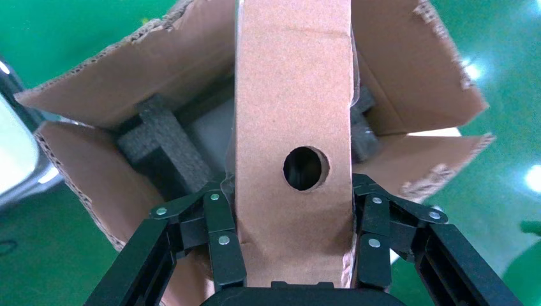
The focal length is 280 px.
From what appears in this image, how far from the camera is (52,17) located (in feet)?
1.42

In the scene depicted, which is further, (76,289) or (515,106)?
(515,106)

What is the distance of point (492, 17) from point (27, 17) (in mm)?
848

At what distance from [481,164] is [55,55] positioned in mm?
807

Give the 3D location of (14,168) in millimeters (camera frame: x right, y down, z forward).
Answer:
(-330, 16, 353)

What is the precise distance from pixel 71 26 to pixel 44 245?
34.5cm

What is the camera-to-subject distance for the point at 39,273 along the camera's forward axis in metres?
0.42

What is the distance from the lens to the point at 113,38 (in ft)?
1.47

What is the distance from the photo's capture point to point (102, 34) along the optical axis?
44.8 cm

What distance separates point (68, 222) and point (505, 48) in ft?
2.87

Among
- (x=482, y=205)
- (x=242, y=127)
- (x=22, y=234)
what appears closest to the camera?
(x=242, y=127)

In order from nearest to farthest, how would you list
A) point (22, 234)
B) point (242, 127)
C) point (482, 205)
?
point (242, 127) < point (22, 234) < point (482, 205)

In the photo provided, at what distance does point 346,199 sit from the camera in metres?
0.12

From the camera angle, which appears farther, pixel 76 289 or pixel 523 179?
pixel 523 179

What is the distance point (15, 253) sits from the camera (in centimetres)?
41.3

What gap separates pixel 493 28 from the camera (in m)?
0.57

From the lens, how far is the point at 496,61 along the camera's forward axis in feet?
1.87

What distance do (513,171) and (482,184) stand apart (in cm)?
7.9

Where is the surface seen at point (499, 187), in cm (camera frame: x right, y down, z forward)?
(47.6, 6.5, 57.8)

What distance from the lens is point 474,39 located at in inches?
22.08

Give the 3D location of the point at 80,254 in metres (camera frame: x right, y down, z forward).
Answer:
(-0.297, 0.151, 0.426)

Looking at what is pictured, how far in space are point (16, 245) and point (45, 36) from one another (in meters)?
0.32
